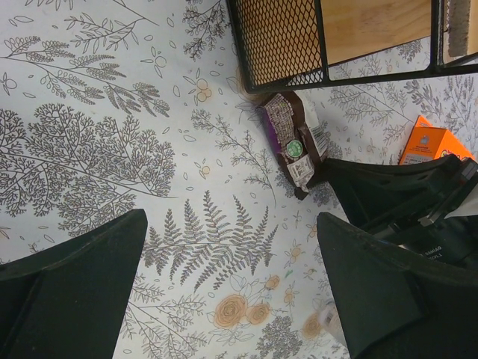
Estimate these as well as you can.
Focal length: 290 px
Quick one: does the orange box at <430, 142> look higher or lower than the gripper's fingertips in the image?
Higher
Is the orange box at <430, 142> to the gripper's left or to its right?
Right
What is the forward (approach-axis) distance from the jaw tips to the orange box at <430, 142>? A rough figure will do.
20 cm
